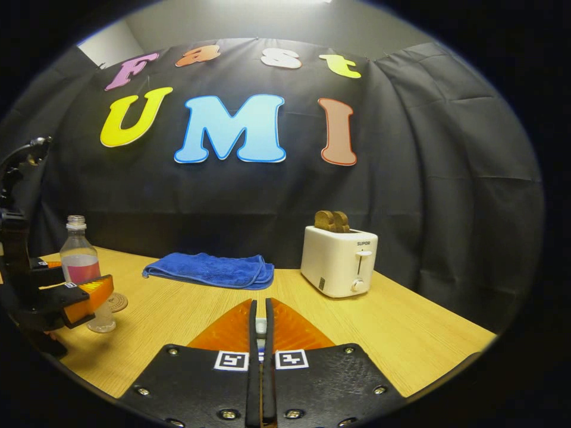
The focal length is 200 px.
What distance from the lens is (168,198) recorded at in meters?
0.517

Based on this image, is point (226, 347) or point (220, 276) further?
point (220, 276)

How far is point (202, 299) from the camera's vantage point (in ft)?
1.120

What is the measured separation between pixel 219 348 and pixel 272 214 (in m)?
0.526

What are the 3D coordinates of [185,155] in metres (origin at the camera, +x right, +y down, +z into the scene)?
(-0.308, -0.215, 0.515)

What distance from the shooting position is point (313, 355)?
0.059 meters

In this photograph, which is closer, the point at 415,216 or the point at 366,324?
the point at 366,324

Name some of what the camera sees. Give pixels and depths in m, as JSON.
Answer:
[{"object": "round coaster", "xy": [118, 302], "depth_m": 0.224}]

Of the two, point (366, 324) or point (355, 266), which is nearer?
point (366, 324)

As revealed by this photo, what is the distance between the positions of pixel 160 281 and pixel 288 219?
432mm

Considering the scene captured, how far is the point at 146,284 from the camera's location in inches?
13.67

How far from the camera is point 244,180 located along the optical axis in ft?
1.843

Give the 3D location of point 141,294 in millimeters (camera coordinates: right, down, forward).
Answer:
(-312, 204, 292)

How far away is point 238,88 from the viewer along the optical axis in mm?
550

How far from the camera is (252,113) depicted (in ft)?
1.830

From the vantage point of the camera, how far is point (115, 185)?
46.2 centimetres

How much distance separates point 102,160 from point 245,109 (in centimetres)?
58.9

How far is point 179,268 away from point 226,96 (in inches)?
26.53
